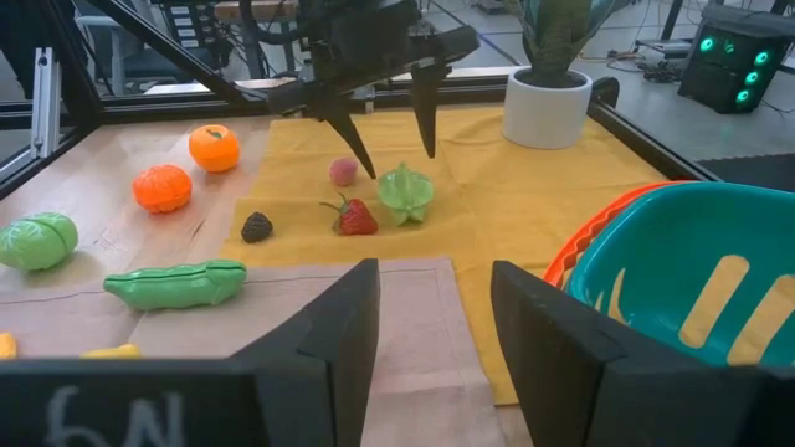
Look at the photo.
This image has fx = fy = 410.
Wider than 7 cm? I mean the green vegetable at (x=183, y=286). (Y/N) N
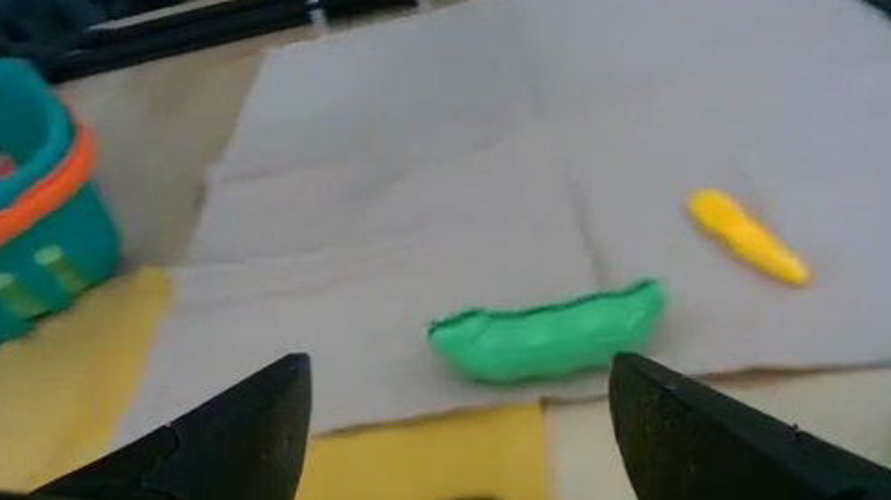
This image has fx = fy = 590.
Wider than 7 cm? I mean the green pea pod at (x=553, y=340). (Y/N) N
